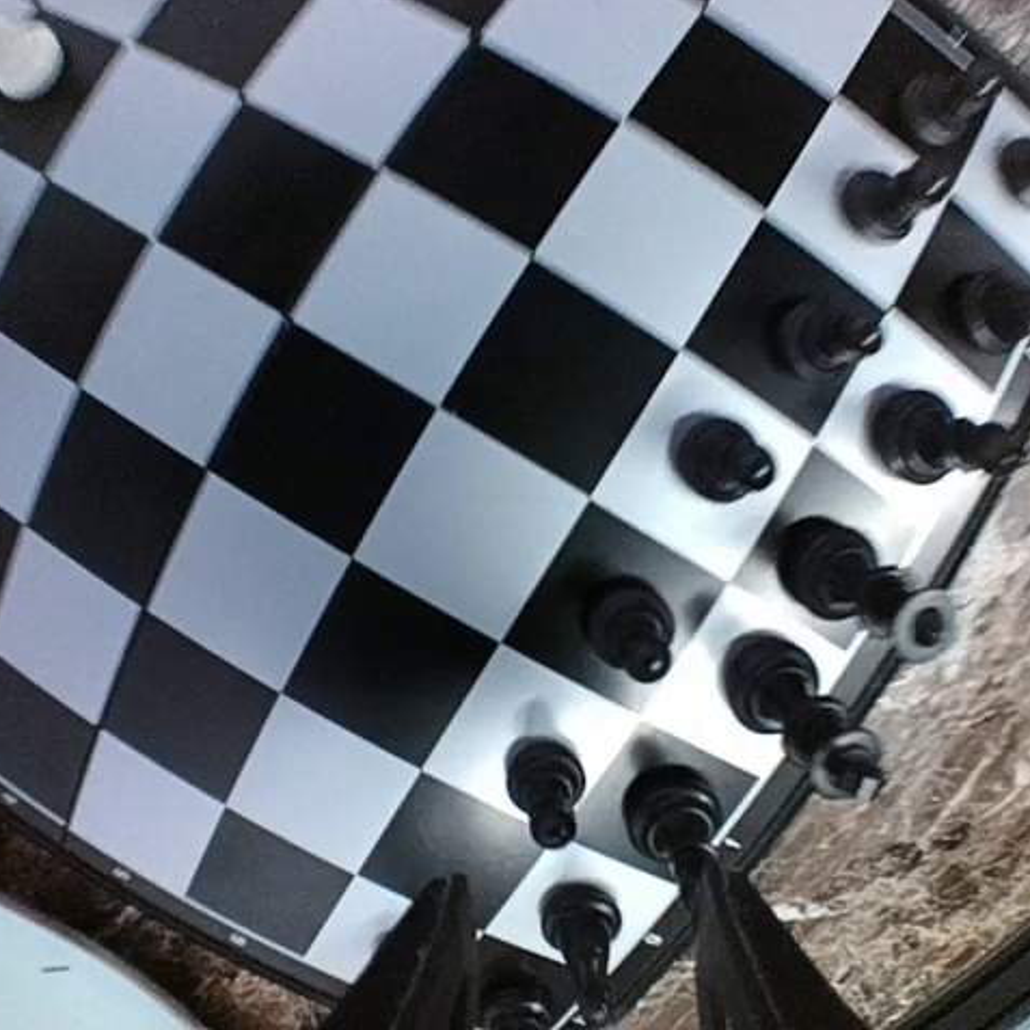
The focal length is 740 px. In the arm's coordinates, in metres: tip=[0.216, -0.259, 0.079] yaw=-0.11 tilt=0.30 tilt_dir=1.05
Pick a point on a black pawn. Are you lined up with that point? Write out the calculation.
Black pawn: pixel (547, 780)
Spot straight below the gripper: (559, 785)
Error right in the picture ≈ -0.002 m
Error up in the picture ≈ -0.001 m
Picture right, in the arm's axes = (cos(yaw), sin(yaw)) = (cos(-0.11), sin(-0.11)) = (0.994, -0.110)
Picture up, in the arm's axes = (-sin(yaw), cos(yaw)) = (0.110, 0.994)
Move = error right * picture right + error up * picture up = -0.002 * (0.994, -0.110) + (-0.001) * (0.110, 0.994) = (-0.002, -0.001) m
Target = tip + move = (0.216, -0.259) + (-0.002, -0.001) = (0.214, -0.260) m
Distance to move = sqrt((-0.002)^2 + (-0.001)^2) = 0.002 m
Lined up (within 0.02 m)? 0.002 < 0.02, so yes
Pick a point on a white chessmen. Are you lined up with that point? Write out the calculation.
White chessmen: pixel (5, 46)
Spot straight below the gripper: (559, 785)
Error right in the picture ≈ -0.112 m
Error up in the picture ≈ 0.151 m
Picture right, in the arm's axes = (cos(yaw), sin(yaw)) = (cos(-0.11), sin(-0.11)) = (0.994, -0.110)
Picture up, in the arm's axes = (-sin(yaw), cos(yaw)) = (0.110, 0.994)
Move = error right * picture right + error up * picture up = -0.112 * (0.994, -0.110) + 0.151 * (0.110, 0.994) = (-0.095, 0.162) m
Target = tip + move = (0.216, -0.259) + (-0.095, 0.162) = (0.121, -0.097) m
Distance to move = sqrt((-0.095)^2 + 0.162^2) = 0.188 m
Lined up (within 0.02 m)? 0.188 >= 0.02, so no
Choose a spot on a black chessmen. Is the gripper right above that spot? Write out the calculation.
Black chessmen: pixel (920, 441)
Spot straight below the gripper: (559, 785)
Error right in the picture ≈ 0.069 m
Error up in the picture ≈ 0.061 m
Picture right, in the arm's axes = (cos(yaw), sin(yaw)) = (cos(-0.11), sin(-0.11)) = (0.994, -0.110)
Picture up, in the arm's axes = (-sin(yaw), cos(yaw)) = (0.110, 0.994)
Move = error right * picture right + error up * picture up = 0.069 * (0.994, -0.110) + 0.061 * (0.110, 0.994) = (0.075, 0.053) m
Target = tip + move = (0.216, -0.259) + (0.075, 0.053) = (0.291, -0.206) m
Distance to move = sqrt(0.075^2 + 0.053^2) = 0.092 m
Lined up (within 0.02 m)? 0.092 >= 0.02, so no
